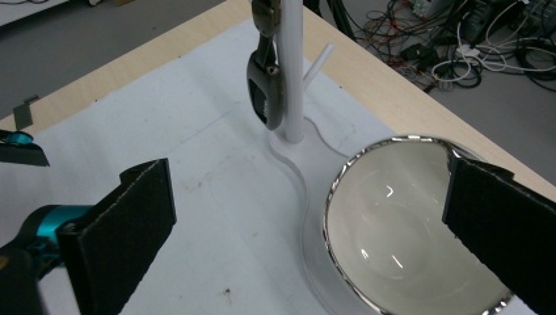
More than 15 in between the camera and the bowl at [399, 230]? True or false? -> False.
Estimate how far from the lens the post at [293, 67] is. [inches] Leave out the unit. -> 9.0
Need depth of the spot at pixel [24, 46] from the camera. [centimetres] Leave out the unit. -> 147.4
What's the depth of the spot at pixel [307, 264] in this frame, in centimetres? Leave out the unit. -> 25.6
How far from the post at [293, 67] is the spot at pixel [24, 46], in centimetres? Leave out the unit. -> 189.0
